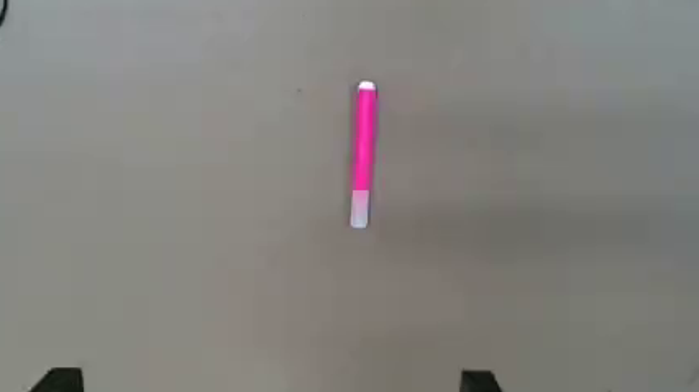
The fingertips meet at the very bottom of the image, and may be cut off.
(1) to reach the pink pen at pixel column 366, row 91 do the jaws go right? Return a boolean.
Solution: True
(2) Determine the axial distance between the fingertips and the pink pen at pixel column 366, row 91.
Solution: 0.424 m
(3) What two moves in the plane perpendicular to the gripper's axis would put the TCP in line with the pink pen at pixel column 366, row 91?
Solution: Right: 0.052 m and up: 0.071 m
